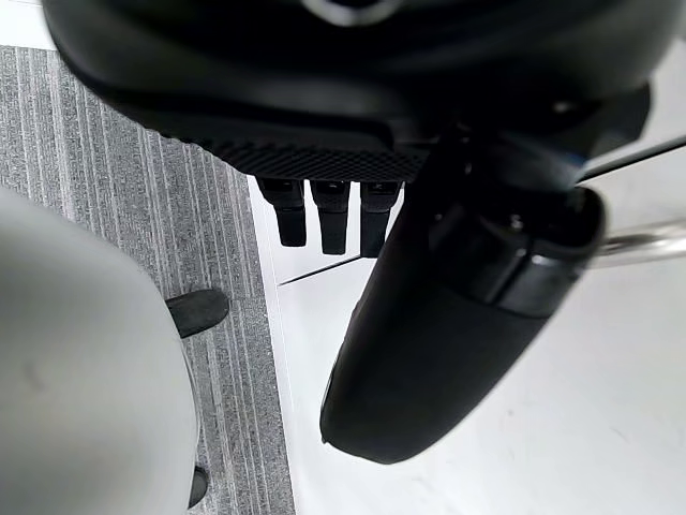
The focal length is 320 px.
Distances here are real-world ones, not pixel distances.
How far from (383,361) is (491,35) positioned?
0.163ft

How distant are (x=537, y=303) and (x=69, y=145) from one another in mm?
683

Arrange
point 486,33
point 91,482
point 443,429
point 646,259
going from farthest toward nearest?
point 91,482
point 646,259
point 443,429
point 486,33

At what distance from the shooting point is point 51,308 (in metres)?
0.108

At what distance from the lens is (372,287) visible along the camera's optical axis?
0.056 m

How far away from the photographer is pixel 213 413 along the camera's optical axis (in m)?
0.543

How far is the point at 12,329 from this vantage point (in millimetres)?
123

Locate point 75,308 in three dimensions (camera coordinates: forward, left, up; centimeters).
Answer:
(11.4, 10.2, -1.2)

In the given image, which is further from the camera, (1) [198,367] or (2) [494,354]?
(1) [198,367]

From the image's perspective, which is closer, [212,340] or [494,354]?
[494,354]

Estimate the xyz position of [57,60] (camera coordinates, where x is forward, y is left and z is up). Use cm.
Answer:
(48.7, 47.7, 33.8)

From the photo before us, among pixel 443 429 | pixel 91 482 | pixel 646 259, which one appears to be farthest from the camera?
pixel 91 482

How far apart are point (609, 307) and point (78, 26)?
137 millimetres

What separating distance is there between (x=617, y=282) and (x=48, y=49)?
0.766 metres

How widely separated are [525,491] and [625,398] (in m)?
0.067

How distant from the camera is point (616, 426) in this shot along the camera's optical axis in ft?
0.337

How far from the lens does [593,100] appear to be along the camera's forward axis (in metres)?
0.045

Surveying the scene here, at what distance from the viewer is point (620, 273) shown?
0.318 feet

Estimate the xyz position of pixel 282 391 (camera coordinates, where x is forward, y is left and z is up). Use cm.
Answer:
(57.0, 13.8, -20.7)

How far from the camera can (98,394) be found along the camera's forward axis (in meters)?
0.102

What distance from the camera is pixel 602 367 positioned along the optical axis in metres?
0.105

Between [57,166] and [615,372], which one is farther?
[57,166]

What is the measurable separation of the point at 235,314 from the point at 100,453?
1.511ft
